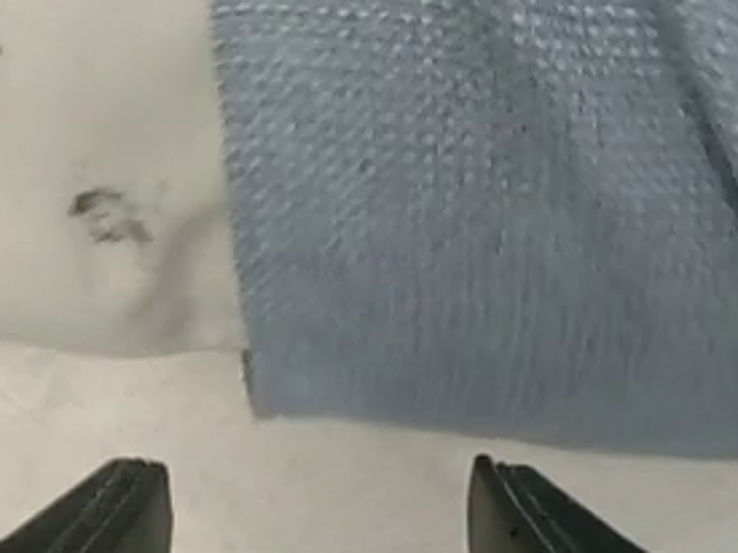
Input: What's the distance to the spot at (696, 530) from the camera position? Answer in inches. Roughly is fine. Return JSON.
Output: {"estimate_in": 15}
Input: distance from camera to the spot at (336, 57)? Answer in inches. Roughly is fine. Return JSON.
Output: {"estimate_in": 7}
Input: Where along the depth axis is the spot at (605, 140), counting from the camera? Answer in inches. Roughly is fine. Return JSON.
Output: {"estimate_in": 7}
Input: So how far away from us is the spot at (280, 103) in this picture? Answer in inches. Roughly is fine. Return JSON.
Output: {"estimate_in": 7}
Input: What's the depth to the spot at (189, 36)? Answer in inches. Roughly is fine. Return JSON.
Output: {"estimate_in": 7}
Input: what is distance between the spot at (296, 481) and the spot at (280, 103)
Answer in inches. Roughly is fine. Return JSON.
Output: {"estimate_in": 9}
